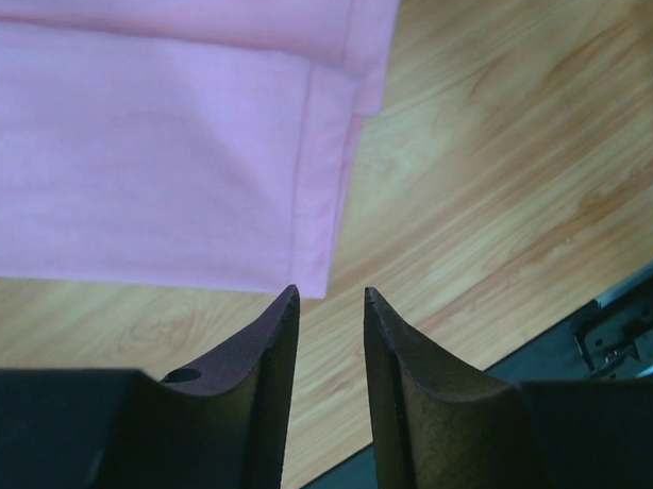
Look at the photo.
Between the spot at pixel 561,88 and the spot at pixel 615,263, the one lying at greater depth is the spot at pixel 615,263.
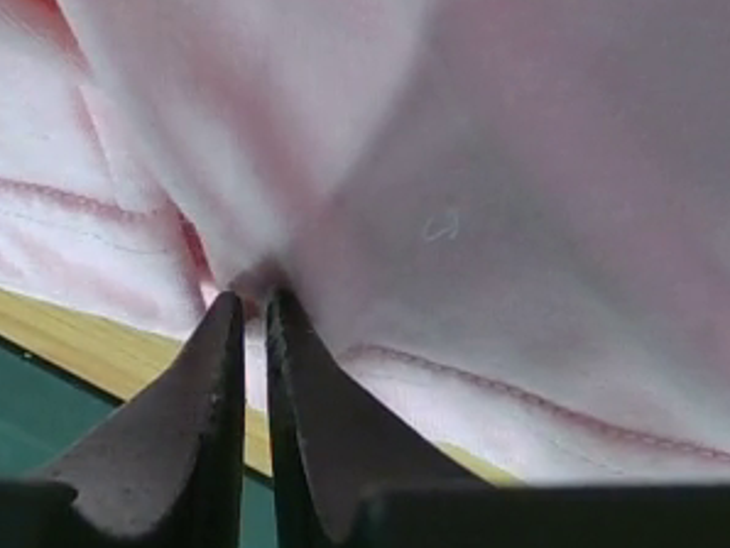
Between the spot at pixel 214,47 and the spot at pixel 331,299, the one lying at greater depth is the spot at pixel 331,299.
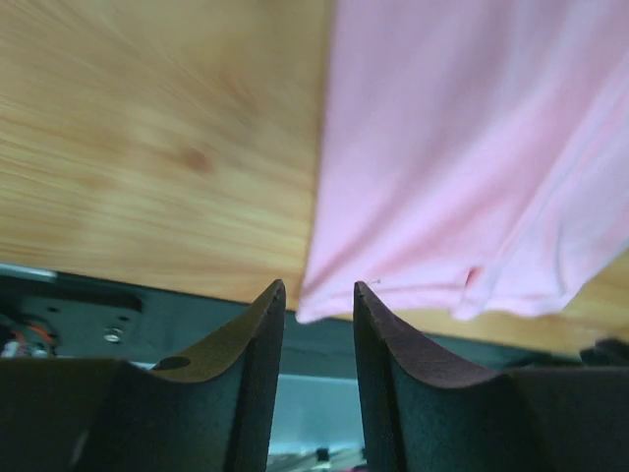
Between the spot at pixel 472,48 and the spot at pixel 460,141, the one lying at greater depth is the spot at pixel 460,141.
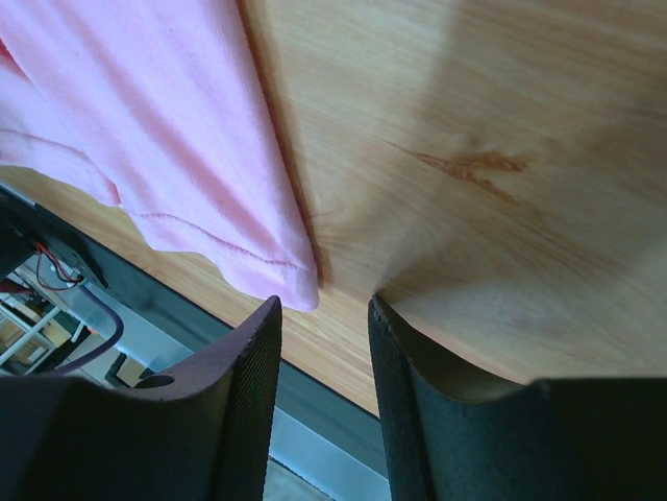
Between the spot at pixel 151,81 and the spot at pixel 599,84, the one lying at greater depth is the spot at pixel 151,81.
